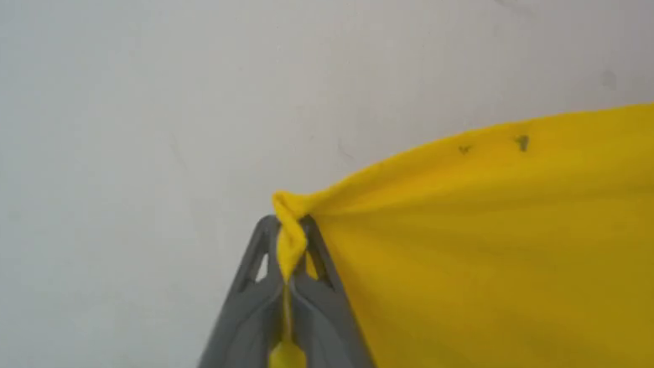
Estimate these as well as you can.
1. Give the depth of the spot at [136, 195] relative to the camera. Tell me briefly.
The spot at [136, 195] sits about 13.3 inches away.
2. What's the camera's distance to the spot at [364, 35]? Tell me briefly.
10.8 inches or so.
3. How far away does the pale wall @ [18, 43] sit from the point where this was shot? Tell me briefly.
The depth is 10.0 inches.
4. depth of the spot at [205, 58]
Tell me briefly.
Depth: 10.8 inches.
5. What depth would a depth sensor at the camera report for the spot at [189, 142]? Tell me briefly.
12.2 inches or so.
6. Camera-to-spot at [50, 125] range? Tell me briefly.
The camera is 11.6 inches from the spot at [50, 125].
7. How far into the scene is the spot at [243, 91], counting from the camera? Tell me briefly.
Somewhere near 11.4 inches.
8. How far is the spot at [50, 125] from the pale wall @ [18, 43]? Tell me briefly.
Straight line: 2.5 inches.
